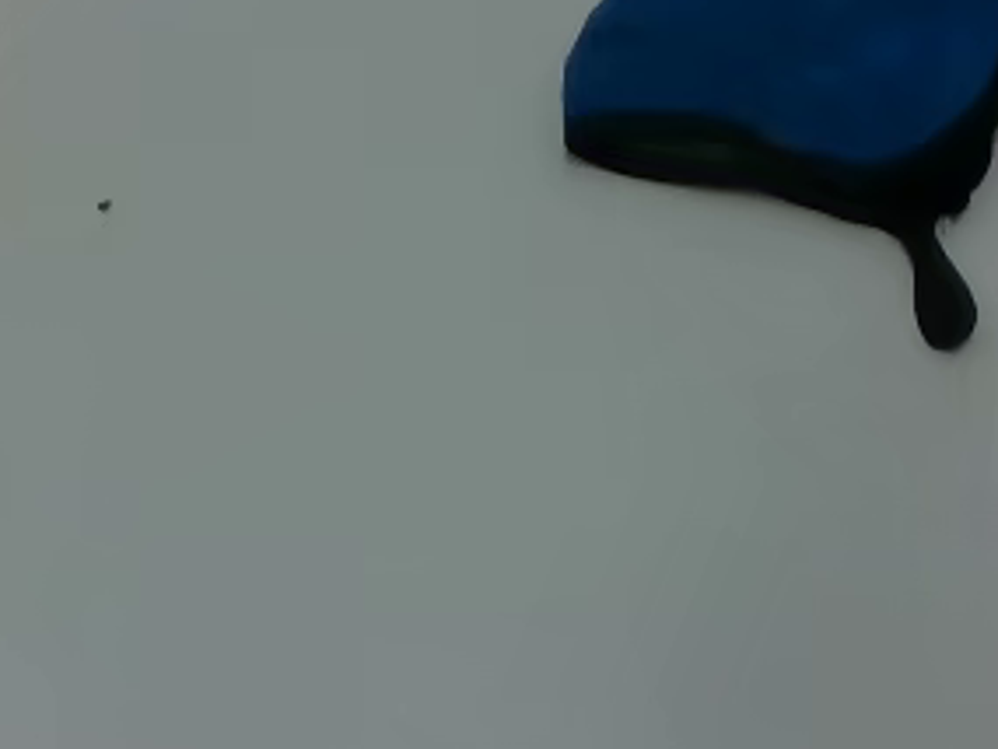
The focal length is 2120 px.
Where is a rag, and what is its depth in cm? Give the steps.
Position in the image: (800, 57)
Edge pixels: (571, 50), (991, 146)
Apparent size = √((991 - 571)² + (146 - 50)²) = 431 px
Physical size ≈ 11.8 cm
Depth = focal length · physical size / apparent size = 2120 · 11.8 / 431 = 58.0 cm
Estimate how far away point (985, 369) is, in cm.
55.2
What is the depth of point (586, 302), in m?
0.573
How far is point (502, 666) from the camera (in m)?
0.518
